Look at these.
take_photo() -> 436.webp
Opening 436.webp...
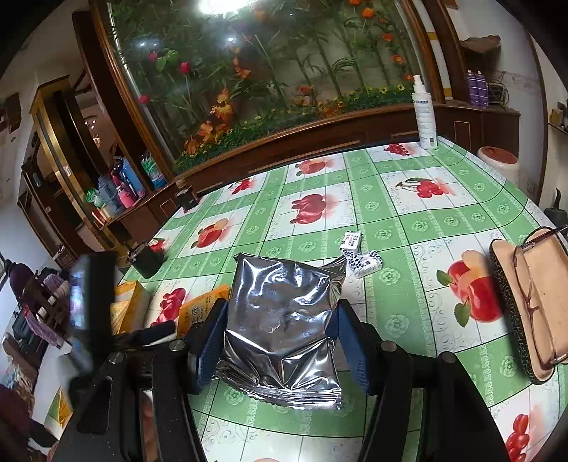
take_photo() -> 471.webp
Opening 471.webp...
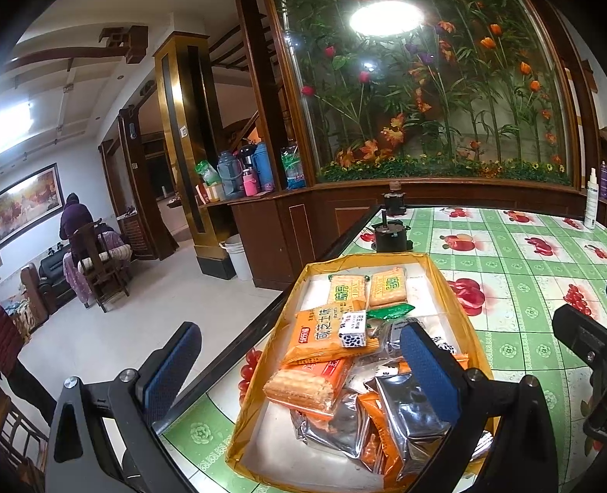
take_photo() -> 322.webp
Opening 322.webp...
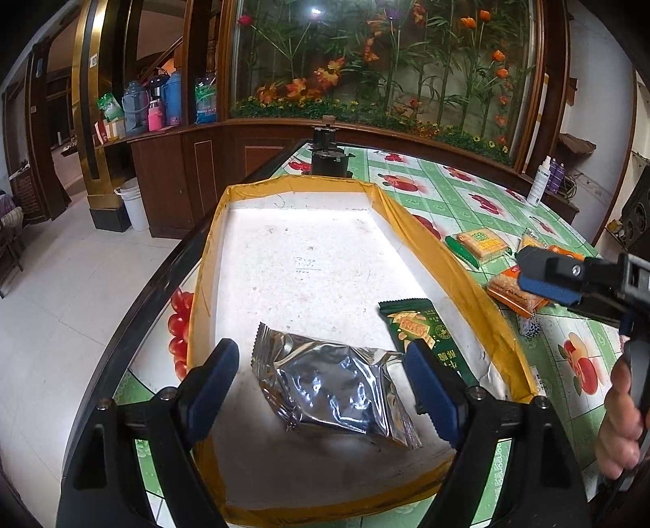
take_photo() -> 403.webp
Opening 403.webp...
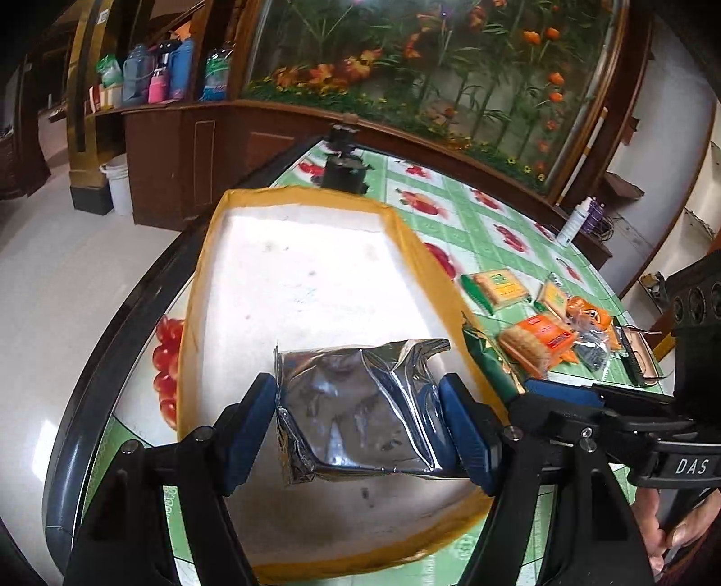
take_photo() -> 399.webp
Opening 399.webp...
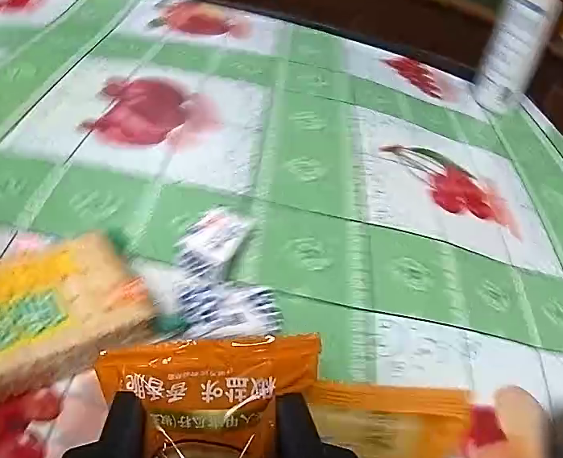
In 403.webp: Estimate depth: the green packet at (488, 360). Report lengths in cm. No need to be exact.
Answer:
12 centimetres
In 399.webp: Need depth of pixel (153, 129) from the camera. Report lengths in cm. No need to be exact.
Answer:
28 centimetres
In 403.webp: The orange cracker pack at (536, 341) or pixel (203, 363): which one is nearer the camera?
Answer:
pixel (203, 363)
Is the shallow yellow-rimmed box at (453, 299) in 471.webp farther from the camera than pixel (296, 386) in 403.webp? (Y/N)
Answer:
Y
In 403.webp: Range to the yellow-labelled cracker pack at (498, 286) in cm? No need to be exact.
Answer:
30 centimetres
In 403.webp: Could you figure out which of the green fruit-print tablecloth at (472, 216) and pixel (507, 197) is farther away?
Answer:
pixel (507, 197)
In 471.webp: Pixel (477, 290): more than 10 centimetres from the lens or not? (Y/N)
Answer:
Y
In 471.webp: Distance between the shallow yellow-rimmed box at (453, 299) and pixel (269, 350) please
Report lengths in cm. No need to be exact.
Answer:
20 centimetres
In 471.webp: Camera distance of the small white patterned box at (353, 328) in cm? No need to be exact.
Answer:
17 centimetres
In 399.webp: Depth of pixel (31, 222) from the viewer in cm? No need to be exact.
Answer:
20 centimetres
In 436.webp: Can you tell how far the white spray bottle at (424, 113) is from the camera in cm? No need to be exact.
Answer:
33 centimetres
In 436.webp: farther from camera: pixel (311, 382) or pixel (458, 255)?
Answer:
pixel (458, 255)
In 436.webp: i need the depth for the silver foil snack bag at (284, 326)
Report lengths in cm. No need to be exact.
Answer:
10 centimetres
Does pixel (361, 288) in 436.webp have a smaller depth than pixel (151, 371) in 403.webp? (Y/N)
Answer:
N
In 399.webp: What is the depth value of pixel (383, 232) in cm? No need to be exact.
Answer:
25 centimetres
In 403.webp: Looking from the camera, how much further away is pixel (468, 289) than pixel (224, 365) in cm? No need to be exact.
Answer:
14 centimetres
